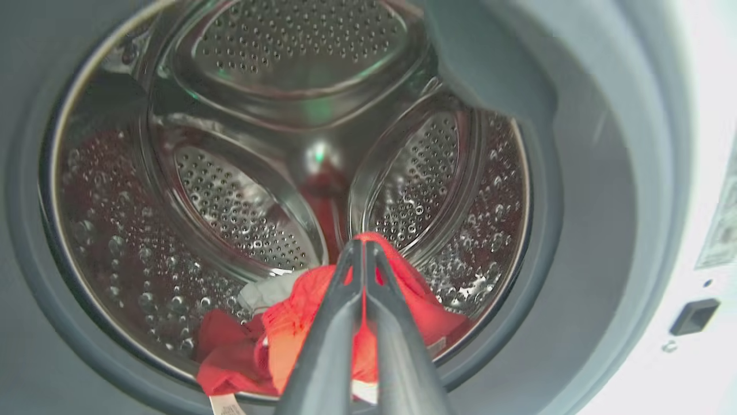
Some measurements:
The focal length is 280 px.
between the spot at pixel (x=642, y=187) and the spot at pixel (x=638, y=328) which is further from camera The spot at pixel (x=638, y=328).
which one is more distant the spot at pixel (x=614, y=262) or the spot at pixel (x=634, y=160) The spot at pixel (x=614, y=262).
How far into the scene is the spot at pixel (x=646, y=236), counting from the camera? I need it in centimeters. 9.3 cm.
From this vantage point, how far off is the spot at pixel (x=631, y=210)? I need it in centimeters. 9.0 cm.
